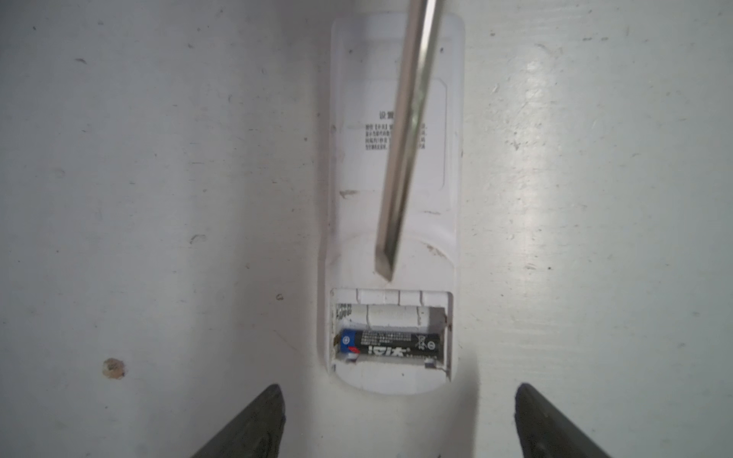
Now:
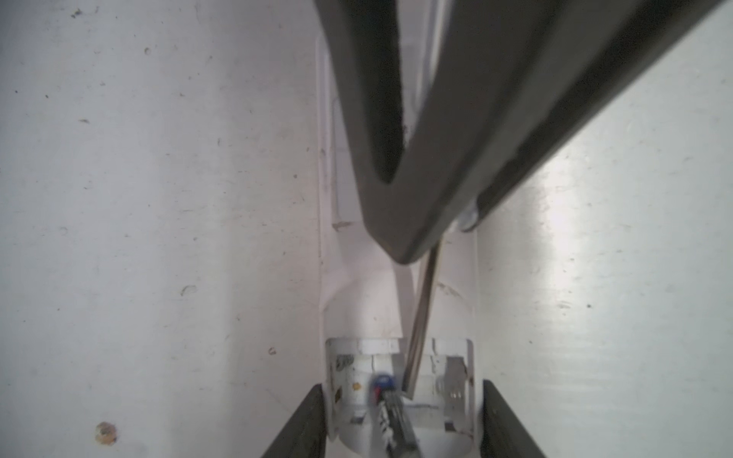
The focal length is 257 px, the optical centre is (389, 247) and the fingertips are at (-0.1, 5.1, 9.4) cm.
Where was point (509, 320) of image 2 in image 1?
[486, 277]
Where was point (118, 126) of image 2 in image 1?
[121, 70]
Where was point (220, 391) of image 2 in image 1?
[229, 332]
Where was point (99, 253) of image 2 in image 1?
[103, 199]
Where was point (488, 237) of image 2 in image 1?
[475, 208]
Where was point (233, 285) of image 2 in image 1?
[243, 236]
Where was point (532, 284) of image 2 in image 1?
[507, 248]
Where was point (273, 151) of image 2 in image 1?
[285, 113]
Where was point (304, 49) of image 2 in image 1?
[317, 15]
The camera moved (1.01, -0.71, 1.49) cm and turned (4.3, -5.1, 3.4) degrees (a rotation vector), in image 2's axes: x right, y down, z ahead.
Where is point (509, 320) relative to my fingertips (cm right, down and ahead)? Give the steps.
Same point in image 1: (486, 277)
Lens distortion: small
Without the rotation = (486, 277) rotated by (-4.3, 5.1, -3.4) degrees = (517, 292)
Parallax in y = 292 - 320 = -28 px
Pixels from centre = 292 - 247 = 45 px
Depth = (focal length × move down - pixels from centre × move ahead) / parallax = (257 × (-0.71) - 45 × 1.49) / (-28) = (-182.47 - 67.05) / (-28) = -249.52 / (-28) = 8.9 cm
Right of the camera = (x - centre x) × depth / focal length = (509 - 389) × 8.9 / 257 = 4.2 cm
Down from the camera = (y - centre y) × depth / focal length = (320 - 247) × 8.9 / 257 = 2.5 cm
From the fingertips = (right, down, depth) - fingertips = (4.2, 2.5, 8.9) - (-0.1, 5.1, 9.4) = (4.3, -2.6, -0.5) cm
Between the fingers? no
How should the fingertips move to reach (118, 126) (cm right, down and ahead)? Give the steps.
Same point in image 1: (121, 70)
Lens distortion: small
Without the rotation = (121, 70) rotated by (-4.3, 5.1, -3.4) degrees = (166, 123)
Parallax in x = 166 - 118 = 48 px
Pixels from centre = 166 - 389 = -223 px
Depth = (focal length × move right - pixels from centre × move ahead) / parallax = (257 × 1.01 - (-223) × 1.49) / 48 = (259.57 - (-332.27)) / 48 = 591.84 / 48 = 12.3 cm
Right of the camera ≈ -13.0 cm
Down from the camera ≈ -5.4 cm
From the fingertips = (right, down, depth) - fingertips = (-13.0, -5.4, 12.3) - (-0.1, 5.1, 9.4) = (-12.9, -10.5, 2.9) cm
Between the fingers? no
